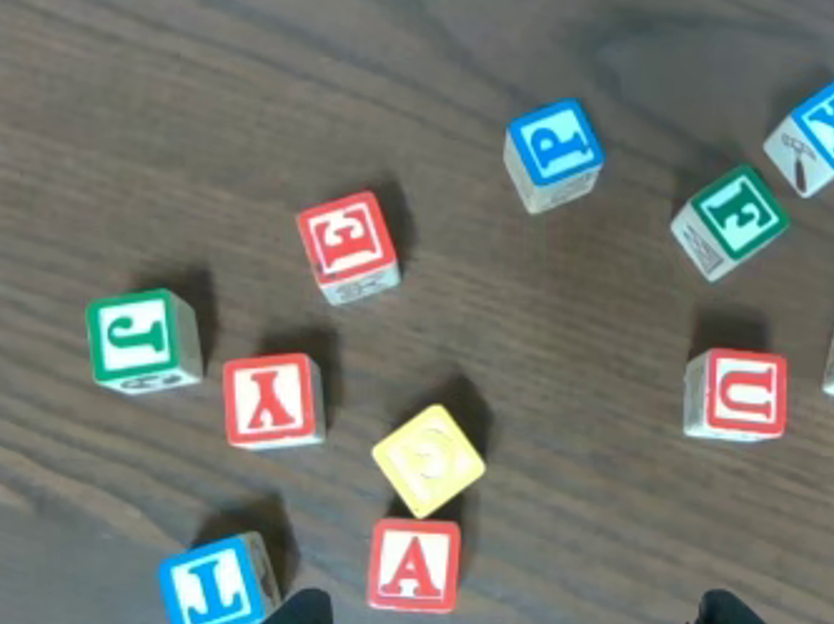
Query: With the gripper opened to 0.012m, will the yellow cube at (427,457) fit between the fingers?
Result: nope
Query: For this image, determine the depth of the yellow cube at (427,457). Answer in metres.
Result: 0.287m
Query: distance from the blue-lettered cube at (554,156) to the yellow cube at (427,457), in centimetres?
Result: 12.3cm
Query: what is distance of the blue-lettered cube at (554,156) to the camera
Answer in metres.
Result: 0.310m
